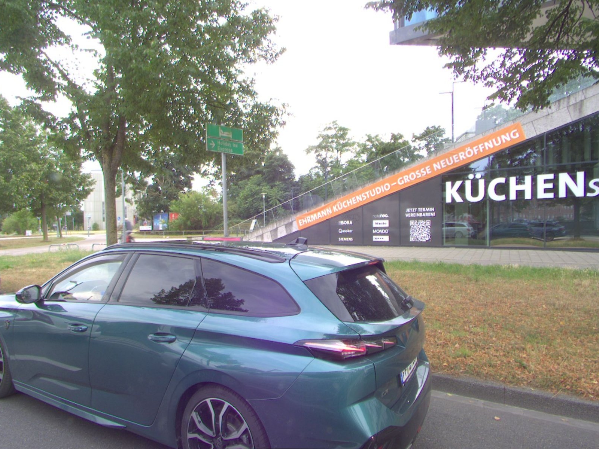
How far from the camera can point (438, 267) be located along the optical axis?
34.9 ft

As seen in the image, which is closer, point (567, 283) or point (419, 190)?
point (567, 283)

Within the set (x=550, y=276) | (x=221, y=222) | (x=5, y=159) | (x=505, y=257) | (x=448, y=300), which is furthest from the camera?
(x=221, y=222)

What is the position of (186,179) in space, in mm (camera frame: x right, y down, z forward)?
(-18527, -7078, 59297)

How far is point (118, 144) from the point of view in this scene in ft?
27.8

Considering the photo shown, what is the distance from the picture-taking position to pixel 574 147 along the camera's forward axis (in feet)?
72.6

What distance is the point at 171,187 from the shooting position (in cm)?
5848

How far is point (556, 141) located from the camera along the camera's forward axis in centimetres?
2471

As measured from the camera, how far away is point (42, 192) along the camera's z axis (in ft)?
112

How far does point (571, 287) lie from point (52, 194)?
39.1 m

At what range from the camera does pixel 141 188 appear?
61175 millimetres

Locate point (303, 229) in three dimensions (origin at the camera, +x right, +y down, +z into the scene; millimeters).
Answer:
(247, 291, 21898)

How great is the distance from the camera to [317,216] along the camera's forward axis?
21.4m

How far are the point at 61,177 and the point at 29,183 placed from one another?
4.70 metres

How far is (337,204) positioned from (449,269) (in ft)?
36.2

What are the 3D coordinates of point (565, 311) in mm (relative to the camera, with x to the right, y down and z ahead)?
(4141, 1313, 5904)

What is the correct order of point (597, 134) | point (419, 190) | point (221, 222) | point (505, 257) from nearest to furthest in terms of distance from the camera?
1. point (505, 257)
2. point (419, 190)
3. point (597, 134)
4. point (221, 222)

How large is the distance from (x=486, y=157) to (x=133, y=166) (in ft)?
48.1

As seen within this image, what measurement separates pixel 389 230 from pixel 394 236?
0.40m

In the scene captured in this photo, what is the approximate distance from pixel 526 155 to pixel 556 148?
2864mm

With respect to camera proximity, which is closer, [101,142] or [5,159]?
[101,142]

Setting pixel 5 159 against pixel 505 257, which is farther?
pixel 5 159

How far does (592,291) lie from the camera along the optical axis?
24.1 feet
